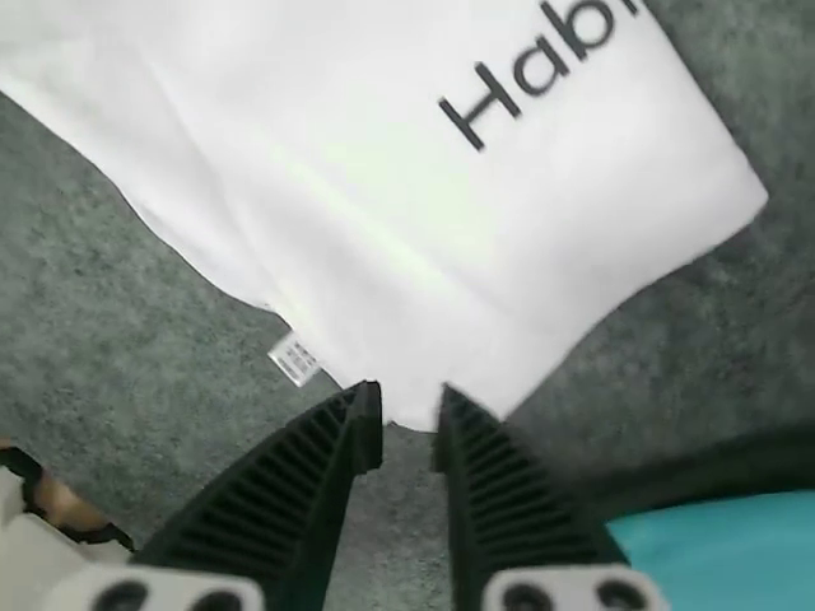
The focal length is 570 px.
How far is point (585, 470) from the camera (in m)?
0.232
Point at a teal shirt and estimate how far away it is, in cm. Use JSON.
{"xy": [726, 549], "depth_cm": 20.2}
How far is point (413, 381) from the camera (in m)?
0.213
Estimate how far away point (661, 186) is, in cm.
17.9
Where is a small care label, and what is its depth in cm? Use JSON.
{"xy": [296, 360], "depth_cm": 21.4}
